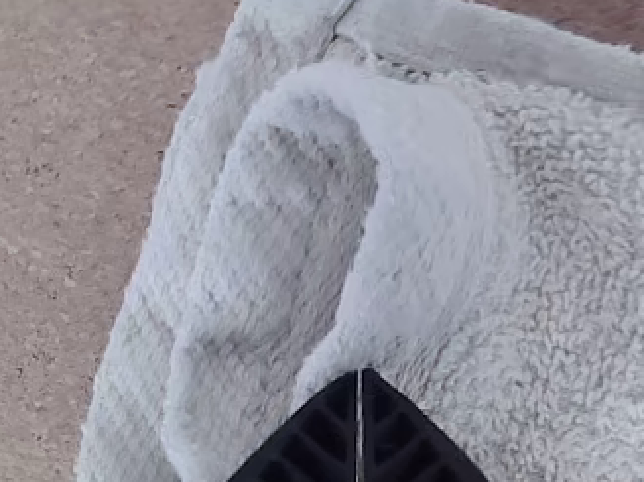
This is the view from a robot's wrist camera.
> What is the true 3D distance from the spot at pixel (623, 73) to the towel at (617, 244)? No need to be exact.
Approximately 26mm.
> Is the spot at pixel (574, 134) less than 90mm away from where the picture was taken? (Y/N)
N.
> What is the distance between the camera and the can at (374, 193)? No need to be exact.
I don't see any can in this image.
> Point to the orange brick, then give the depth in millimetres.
The camera can't see the orange brick from here.
